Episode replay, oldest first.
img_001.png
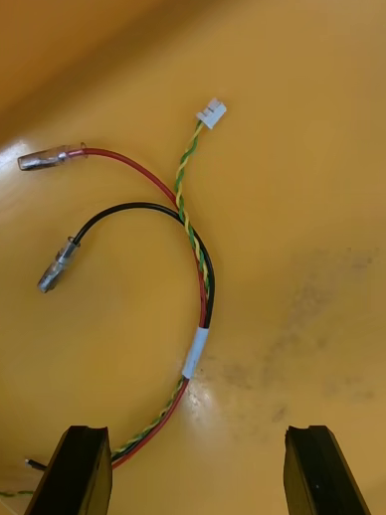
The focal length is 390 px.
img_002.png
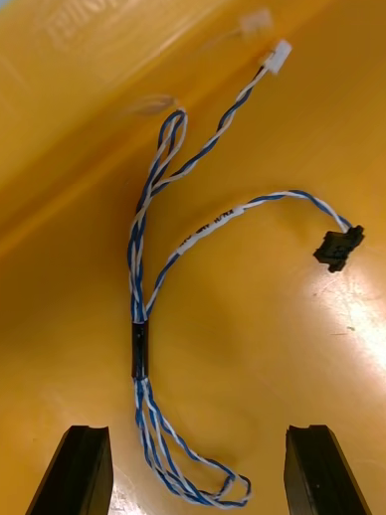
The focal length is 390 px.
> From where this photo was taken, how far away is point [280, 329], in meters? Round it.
0.13
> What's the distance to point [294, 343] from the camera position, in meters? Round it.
0.13
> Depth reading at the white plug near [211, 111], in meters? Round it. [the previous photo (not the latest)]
0.12
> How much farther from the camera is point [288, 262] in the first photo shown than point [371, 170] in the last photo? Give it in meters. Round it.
0.03
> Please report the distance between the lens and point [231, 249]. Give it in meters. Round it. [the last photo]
0.12
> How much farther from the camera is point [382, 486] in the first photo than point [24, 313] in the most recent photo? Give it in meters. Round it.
0.07
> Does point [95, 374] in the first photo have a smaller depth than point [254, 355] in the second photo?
no
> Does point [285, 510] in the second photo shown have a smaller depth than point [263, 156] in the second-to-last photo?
no
